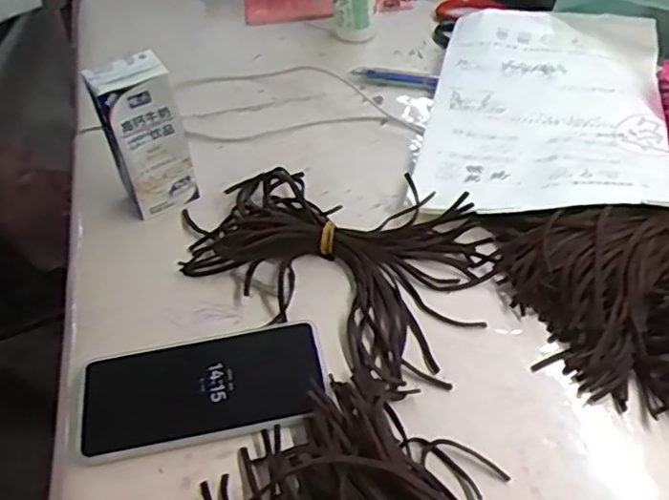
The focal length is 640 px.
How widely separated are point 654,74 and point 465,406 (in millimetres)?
409

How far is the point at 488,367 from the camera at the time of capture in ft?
1.460

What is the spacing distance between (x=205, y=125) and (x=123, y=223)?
0.142m

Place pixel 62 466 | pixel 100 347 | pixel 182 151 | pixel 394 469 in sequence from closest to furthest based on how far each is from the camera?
pixel 394 469, pixel 62 466, pixel 100 347, pixel 182 151

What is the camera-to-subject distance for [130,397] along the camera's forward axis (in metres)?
0.431

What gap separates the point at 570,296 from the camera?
45.0cm

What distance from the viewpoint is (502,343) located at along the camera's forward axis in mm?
458

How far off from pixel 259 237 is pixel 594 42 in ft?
1.344

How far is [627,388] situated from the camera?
0.419 metres

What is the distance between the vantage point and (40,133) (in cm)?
112.0

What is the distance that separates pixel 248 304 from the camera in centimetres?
48.7

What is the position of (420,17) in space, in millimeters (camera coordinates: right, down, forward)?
(102, -275, 755)

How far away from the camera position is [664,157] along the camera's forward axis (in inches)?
21.27

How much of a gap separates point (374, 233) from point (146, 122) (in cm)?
19.7

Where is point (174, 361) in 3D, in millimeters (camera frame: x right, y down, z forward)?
(-113, 79, 453)

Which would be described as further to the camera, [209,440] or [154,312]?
[154,312]

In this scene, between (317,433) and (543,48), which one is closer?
(317,433)

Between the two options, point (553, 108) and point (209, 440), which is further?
point (553, 108)

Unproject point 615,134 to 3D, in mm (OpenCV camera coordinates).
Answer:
(251, -104, 571)

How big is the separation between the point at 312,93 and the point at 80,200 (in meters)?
0.253

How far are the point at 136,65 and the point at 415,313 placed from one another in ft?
0.916

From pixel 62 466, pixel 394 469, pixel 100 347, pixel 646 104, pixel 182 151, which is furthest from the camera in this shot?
pixel 646 104

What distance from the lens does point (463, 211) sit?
51.5 cm
